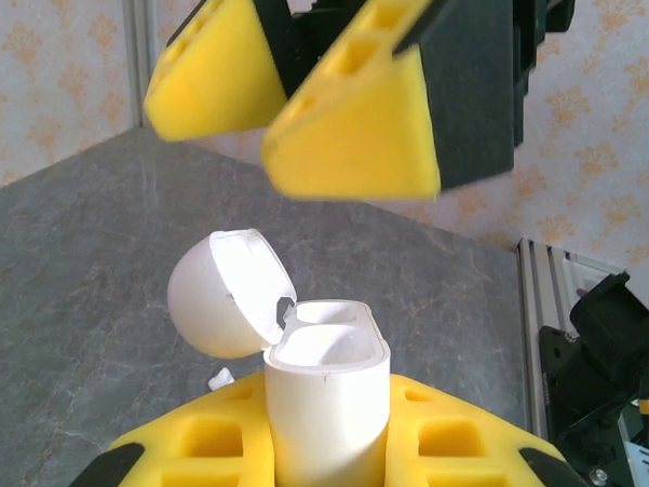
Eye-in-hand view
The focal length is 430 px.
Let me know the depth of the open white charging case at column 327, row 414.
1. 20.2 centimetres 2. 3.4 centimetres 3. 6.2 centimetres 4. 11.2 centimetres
3.
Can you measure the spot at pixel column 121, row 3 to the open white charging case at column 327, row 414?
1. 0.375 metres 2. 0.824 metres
2.
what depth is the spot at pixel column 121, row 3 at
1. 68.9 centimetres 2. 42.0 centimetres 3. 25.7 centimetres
1.
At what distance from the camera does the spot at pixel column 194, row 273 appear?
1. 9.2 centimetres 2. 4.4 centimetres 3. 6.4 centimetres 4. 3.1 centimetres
3.
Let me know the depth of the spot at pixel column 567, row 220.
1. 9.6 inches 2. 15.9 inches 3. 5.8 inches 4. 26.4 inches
4.
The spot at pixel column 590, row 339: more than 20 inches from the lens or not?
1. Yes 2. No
2.
